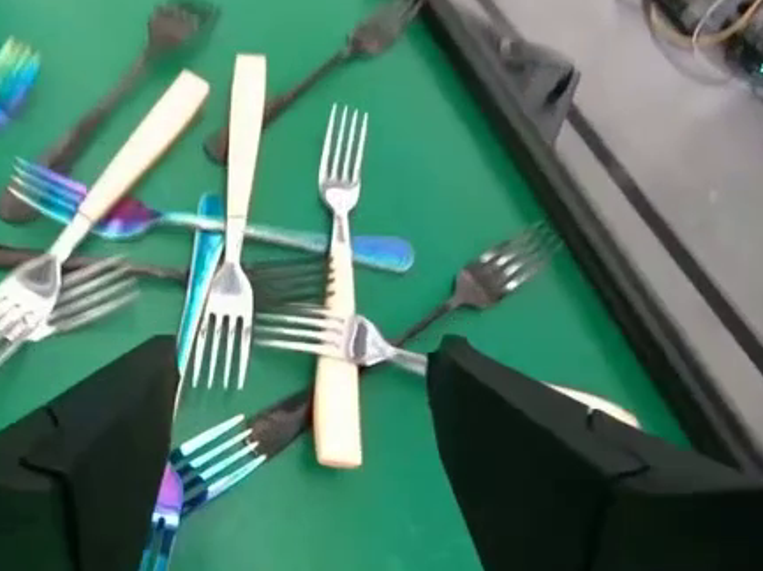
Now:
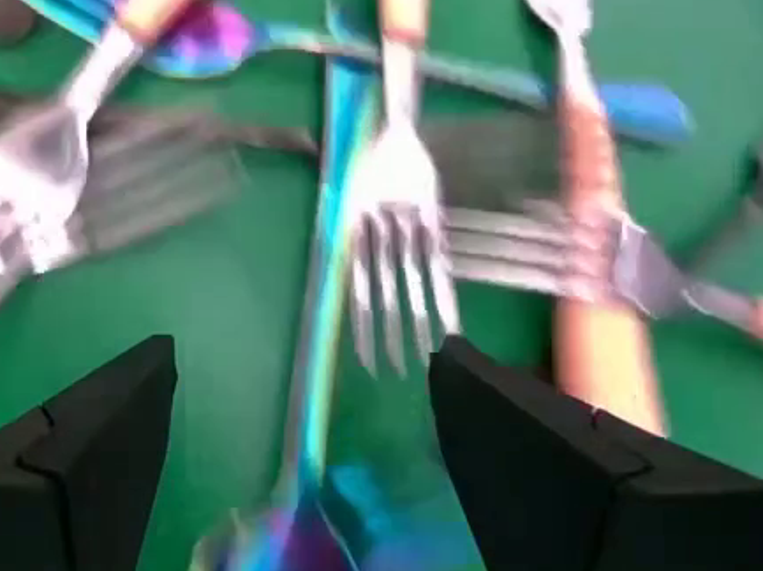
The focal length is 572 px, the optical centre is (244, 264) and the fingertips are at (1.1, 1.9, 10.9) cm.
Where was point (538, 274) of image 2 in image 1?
[306, 343]
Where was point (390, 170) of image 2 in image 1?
[225, 287]
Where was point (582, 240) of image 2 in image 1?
[334, 325]
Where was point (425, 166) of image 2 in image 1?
[245, 285]
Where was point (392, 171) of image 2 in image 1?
[226, 289]
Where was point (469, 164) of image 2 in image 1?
[272, 284]
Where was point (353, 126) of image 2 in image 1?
[207, 264]
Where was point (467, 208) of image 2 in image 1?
[268, 307]
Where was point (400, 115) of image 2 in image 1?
[232, 258]
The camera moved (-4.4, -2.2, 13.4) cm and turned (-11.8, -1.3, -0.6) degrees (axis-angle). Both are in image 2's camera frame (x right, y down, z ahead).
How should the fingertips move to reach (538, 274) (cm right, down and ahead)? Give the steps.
Same point in image 1: (306, 343)
Lens distortion: small
With the camera's turn undone = (306, 343) rotated by (11.8, 1.3, 0.6) degrees = (319, 225)
Disparity in x = 319 − 538 = -219 px
Pixels from centre = 319 − 244 = 75 px
Depth = (focal length × move right − pixels from centre × move ahead) / disparity = (572 × (-4.4) − 75 × 13.4) / (-219) = (-2516.8 − 1005) / (-219) = -3521.8 / (-219) = 16.1 cm
Right of the camera = (x − centre x) × depth / focal length = (538 − 244) × 16.1 / 572 = 8.3 cm
Down from the camera = (y − centre y) × depth / focal length = (274 − 264) × 16.1 / 572 = 0.3 cm
Offset = (right, down, depth) − fingertips = (8.3, 0.3, 16.1) − (1.1, 1.9, 10.9) = (7.2, -1.6, 5.2) cm
Would the fingertips close on that exact spot? no
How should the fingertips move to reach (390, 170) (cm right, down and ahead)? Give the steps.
Same point in image 1: (225, 287)
Lens distortion: small
With the camera's turn undone = (225, 287) rotated by (11.8, 1.3, 0.6) degrees = (238, 168)
Disparity in x = 238 − 390 = -152 px
Pixels from centre = 238 − 244 = -6 px
Depth = (focal length × move right − pixels from centre × move ahead) / disparity = (572 × (-4.4) − (-6) × 13.4) / (-152) = (-2516.8 − (-80.4)) / (-152) = -2436.4 / (-152) = 16.0 cm
Right of the camera = (x − centre x) × depth / focal length = (390 − 244) × 16.0 / 572 = 4.1 cm
Down from the camera = (y − centre y) × depth / focal length = (170 − 264) × 16.0 / 572 = -2.6 cm
Offset = (right, down, depth) − fingertips = (4.1, -2.6, 16.0) − (1.1, 1.9, 10.9) = (3.0, -4.5, 5.1) cm
Would the fingertips close on that exact spot? no
